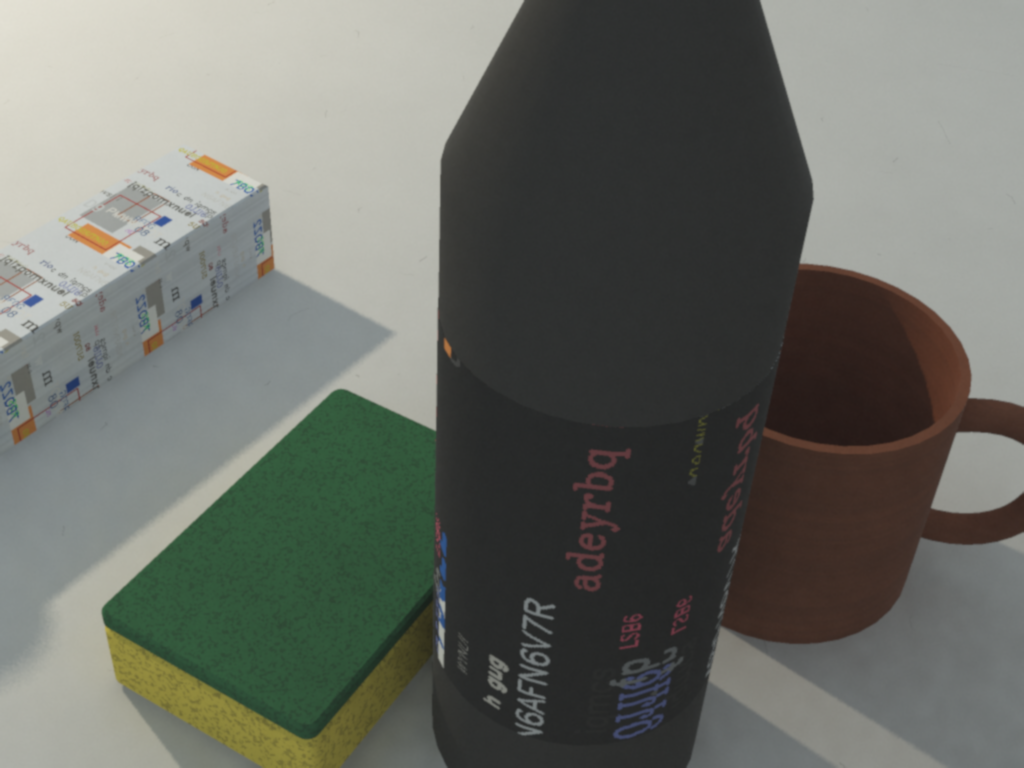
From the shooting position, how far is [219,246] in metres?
0.54

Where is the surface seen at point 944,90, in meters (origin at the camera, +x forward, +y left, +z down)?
(0.699, -0.204, -0.139)

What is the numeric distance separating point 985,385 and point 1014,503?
0.333ft

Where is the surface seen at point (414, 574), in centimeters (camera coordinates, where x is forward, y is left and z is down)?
(42.1, 2.8, 5.4)

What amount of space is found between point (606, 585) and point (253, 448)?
20.3cm

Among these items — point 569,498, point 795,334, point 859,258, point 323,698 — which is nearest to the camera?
point 569,498

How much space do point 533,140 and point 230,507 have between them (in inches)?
7.99

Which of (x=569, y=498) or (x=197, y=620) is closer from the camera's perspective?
(x=569, y=498)

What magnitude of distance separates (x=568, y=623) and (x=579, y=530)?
0.103 ft

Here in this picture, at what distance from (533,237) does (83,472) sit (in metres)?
0.26

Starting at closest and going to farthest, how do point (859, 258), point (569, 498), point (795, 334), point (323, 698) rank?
point (569, 498), point (323, 698), point (795, 334), point (859, 258)

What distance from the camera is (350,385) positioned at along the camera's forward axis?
526 millimetres

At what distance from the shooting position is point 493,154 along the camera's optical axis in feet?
0.92

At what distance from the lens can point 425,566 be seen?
16.65 inches

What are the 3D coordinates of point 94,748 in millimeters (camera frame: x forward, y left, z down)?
(410, 116, 101)

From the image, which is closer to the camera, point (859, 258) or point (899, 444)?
point (899, 444)

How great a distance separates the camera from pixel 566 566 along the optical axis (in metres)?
0.33

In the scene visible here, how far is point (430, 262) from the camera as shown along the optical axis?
582 millimetres

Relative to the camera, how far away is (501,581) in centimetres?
33.9

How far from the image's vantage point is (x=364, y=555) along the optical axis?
0.42m

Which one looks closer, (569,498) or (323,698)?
(569,498)

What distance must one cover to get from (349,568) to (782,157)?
196 mm

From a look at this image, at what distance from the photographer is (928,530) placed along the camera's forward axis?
0.46 meters
